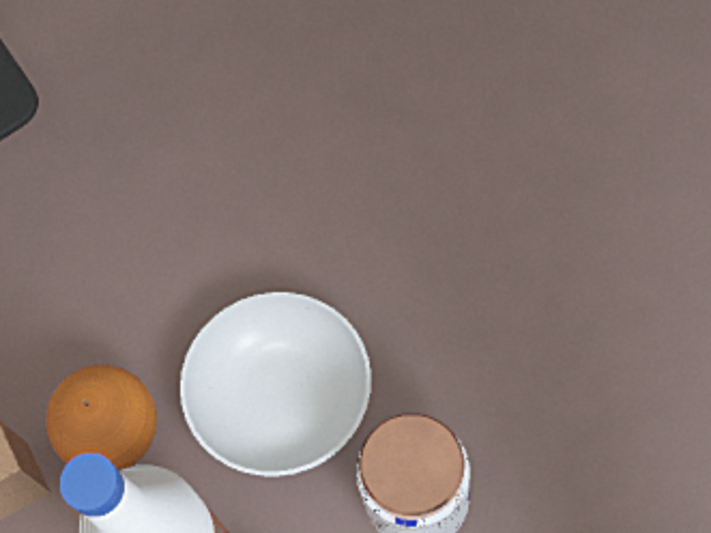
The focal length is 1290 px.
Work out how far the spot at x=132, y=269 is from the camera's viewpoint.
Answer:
103.2 centimeters.
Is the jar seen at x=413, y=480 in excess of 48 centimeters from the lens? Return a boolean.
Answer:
True
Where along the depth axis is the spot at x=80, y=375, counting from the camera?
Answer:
92.7 centimeters or so.
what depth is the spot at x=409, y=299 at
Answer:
The spot at x=409, y=299 sits about 100.2 centimeters away.
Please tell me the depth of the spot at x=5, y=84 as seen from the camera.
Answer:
The spot at x=5, y=84 sits about 109.9 centimeters away.
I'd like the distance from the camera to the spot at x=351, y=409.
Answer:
I'd estimate 95.5 centimeters.
